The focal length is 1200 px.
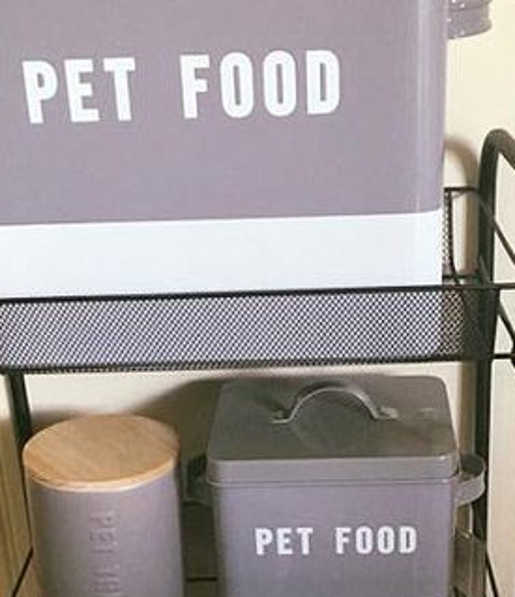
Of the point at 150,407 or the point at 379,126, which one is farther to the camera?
the point at 150,407

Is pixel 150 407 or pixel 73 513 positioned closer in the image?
pixel 73 513

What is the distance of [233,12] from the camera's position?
0.86 metres

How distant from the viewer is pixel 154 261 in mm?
924

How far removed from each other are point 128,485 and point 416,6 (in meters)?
0.45

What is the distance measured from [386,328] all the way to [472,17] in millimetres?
249

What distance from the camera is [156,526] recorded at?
3.41 feet

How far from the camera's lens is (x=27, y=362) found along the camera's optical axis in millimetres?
967

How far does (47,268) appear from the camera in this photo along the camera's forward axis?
93cm

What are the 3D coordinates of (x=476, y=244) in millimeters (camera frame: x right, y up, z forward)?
(221, 54, 1216)

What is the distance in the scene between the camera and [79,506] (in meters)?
1.01

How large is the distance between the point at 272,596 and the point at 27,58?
50 cm

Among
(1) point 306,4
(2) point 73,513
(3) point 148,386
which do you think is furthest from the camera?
(3) point 148,386

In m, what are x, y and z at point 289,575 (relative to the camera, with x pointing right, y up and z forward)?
(0.03, -0.25, 1.04)

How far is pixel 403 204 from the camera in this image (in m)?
0.90

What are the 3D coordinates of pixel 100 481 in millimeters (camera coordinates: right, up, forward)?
(-135, -157, 1013)

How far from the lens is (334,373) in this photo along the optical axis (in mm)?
1228

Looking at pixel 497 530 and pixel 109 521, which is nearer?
pixel 109 521

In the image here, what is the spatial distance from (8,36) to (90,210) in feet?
0.44

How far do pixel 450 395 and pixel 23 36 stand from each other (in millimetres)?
613

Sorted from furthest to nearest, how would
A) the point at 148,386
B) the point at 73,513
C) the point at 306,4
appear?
the point at 148,386 → the point at 73,513 → the point at 306,4

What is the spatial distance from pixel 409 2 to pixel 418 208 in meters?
0.15

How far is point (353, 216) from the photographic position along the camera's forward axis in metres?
0.91
